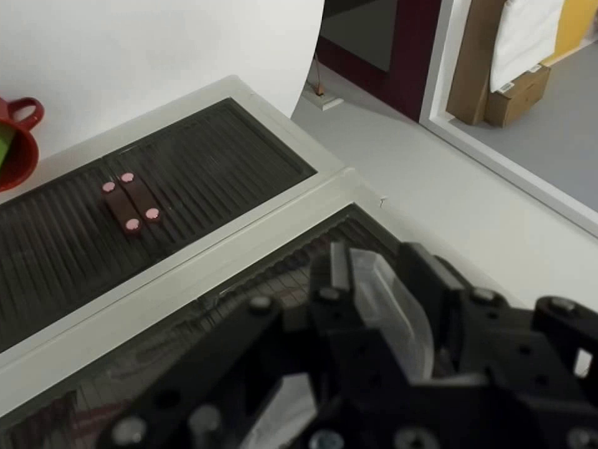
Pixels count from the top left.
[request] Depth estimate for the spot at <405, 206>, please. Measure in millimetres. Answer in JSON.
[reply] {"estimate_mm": 1023}
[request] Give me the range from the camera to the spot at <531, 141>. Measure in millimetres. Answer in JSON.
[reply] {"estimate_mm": 1090}
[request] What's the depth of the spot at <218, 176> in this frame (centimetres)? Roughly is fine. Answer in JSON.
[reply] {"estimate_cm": 55}
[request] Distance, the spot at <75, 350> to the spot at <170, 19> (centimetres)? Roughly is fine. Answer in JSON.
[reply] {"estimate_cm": 40}
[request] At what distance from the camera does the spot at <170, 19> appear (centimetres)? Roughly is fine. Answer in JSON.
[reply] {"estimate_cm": 56}
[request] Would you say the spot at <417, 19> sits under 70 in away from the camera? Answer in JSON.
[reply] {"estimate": true}
